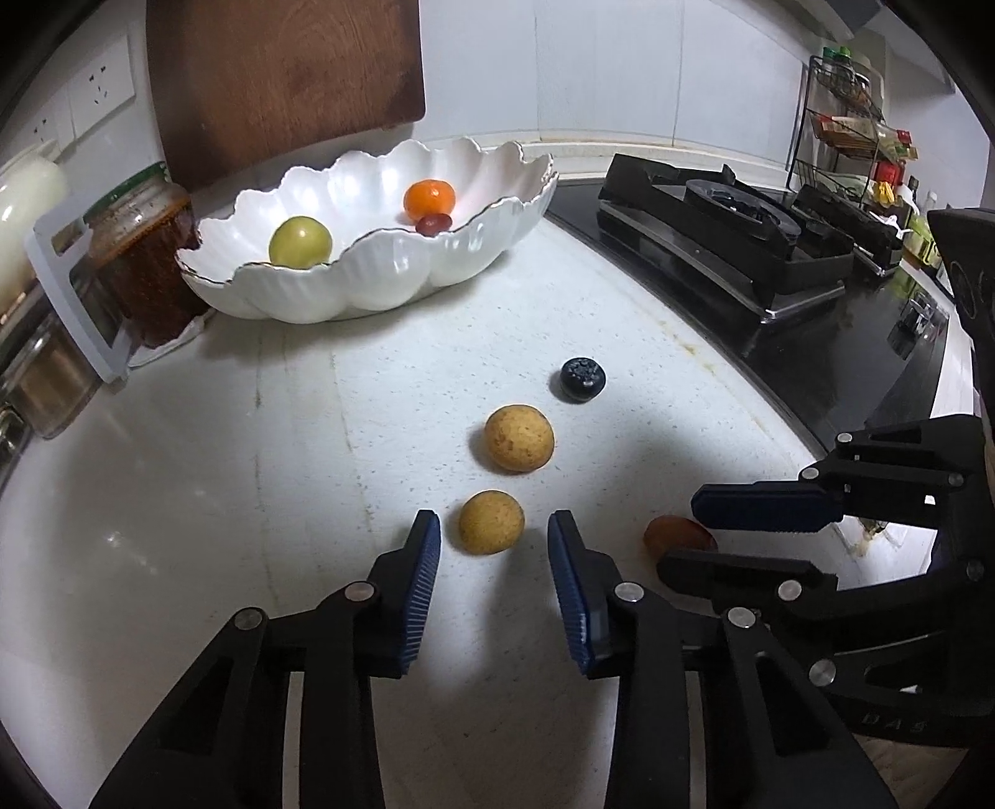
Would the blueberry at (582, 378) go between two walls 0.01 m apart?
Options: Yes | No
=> No
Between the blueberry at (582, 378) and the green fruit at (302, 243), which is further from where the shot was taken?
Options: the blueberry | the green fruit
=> the green fruit
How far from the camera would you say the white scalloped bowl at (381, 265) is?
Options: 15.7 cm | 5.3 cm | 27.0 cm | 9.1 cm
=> 15.7 cm
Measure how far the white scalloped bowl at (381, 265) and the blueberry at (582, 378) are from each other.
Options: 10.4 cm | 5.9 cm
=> 10.4 cm
